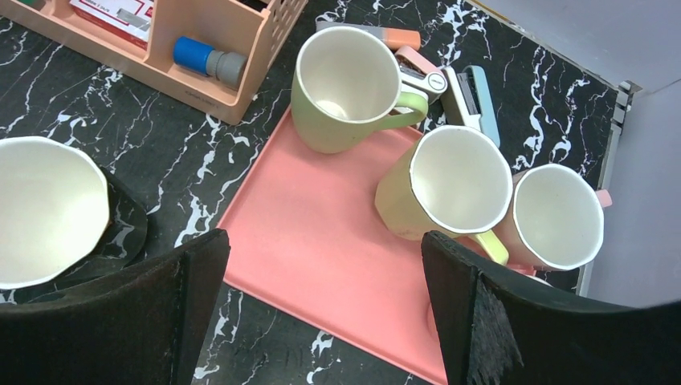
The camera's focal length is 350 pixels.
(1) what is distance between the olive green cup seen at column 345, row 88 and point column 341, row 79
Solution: 1.1 cm
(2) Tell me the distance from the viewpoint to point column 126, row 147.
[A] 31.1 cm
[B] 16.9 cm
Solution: [A] 31.1 cm
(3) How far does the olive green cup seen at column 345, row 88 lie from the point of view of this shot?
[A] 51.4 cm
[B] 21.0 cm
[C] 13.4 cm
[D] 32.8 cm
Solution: [D] 32.8 cm
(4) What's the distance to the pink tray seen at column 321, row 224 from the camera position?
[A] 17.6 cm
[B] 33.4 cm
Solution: [B] 33.4 cm
